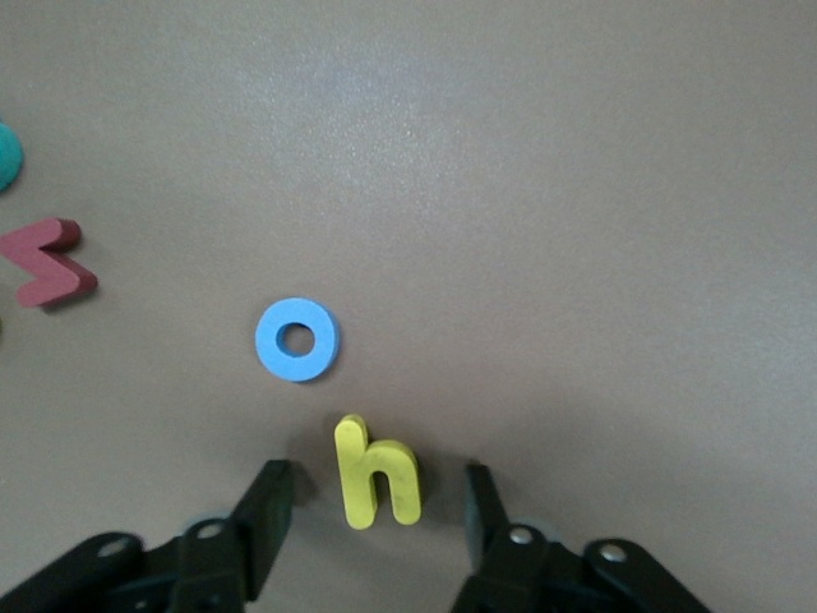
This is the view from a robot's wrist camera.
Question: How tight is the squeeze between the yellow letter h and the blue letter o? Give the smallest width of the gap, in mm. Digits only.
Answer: 15

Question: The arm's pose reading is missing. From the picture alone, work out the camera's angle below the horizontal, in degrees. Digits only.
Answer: 86

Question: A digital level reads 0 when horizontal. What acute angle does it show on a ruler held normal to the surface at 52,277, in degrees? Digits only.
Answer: 89

